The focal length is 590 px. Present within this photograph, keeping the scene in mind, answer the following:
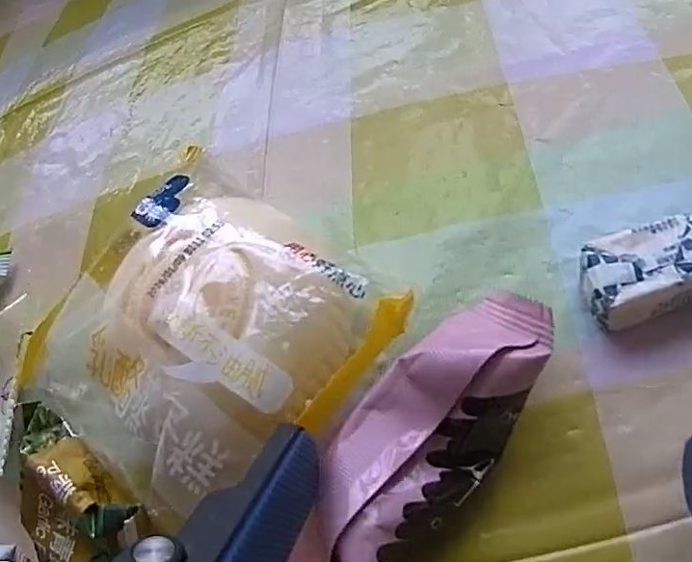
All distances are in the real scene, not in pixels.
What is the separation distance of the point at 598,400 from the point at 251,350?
0.270 feet

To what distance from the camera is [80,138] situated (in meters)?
0.265

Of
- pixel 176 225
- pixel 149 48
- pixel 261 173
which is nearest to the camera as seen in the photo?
pixel 176 225

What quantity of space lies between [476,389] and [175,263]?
0.078m

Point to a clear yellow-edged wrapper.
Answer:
(222, 334)

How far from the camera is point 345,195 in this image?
18.9 cm

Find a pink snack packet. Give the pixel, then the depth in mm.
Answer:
[433, 439], 123 mm

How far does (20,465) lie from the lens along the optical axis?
139 mm

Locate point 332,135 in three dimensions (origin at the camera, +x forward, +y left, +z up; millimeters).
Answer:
(205, 6, 50)

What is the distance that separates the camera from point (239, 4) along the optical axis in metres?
0.277

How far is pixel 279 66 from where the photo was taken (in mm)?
236

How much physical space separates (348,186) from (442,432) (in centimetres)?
9.3

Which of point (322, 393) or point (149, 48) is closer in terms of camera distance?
point (322, 393)

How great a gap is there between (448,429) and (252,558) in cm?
5.5

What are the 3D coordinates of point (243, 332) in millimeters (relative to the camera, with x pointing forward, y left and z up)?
(129, 23, -11)

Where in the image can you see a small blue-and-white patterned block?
(650, 272)

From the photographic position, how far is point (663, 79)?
0.173m

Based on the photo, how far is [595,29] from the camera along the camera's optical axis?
0.194m

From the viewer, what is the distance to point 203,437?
0.397 feet

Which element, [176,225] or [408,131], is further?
[408,131]
